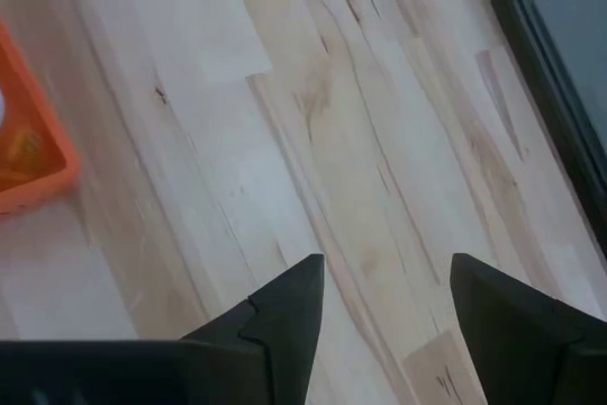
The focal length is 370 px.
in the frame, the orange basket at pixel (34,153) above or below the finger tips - Above.
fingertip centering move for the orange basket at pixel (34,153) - 14 cm to the left / 2 cm up.
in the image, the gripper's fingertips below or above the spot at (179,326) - Above.
